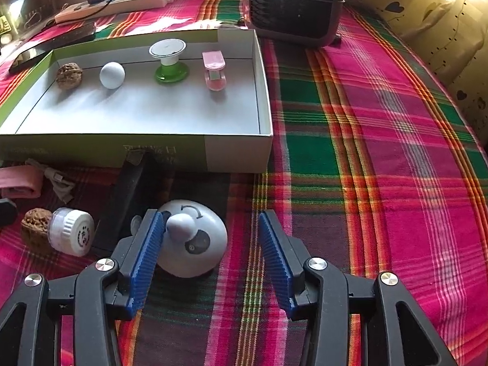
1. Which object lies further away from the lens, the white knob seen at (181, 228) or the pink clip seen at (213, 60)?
Farther: the pink clip
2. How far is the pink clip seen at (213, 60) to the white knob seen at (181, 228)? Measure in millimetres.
It's about 152 mm.
